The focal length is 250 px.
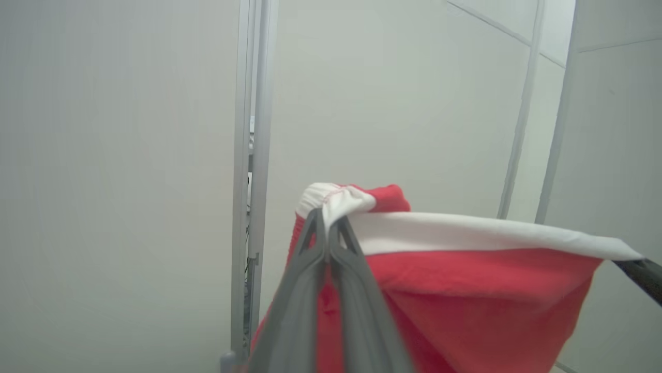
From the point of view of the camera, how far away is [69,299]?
45.8 centimetres

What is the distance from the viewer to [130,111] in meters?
0.447

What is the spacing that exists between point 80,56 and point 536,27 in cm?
130.7

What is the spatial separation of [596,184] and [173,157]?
1063 millimetres

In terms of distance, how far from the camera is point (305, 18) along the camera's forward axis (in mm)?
554

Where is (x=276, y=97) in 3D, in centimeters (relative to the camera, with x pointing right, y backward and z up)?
(-12.4, -56.7, 22.2)

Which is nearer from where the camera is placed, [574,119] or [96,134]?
[96,134]

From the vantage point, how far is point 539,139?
1011 mm

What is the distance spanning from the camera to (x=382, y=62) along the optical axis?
0.661 m

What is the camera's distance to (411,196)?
0.819 m

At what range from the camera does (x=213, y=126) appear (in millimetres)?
518

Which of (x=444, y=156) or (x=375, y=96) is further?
(x=444, y=156)

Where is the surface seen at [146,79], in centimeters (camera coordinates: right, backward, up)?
(-33.7, -44.7, 21.3)

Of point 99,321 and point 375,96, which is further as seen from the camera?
point 375,96

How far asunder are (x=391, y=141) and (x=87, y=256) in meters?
0.746

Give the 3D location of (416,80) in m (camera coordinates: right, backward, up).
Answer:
(0.240, -0.721, 0.332)

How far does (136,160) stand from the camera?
1.533 feet

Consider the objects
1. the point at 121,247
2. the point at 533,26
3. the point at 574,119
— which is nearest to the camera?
the point at 121,247

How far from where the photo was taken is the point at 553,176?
0.760 metres

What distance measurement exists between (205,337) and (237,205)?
0.336m

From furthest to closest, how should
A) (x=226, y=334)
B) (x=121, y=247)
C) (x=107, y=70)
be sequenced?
(x=226, y=334) → (x=121, y=247) → (x=107, y=70)

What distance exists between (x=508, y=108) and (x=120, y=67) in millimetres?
1153

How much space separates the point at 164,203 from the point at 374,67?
1.931ft
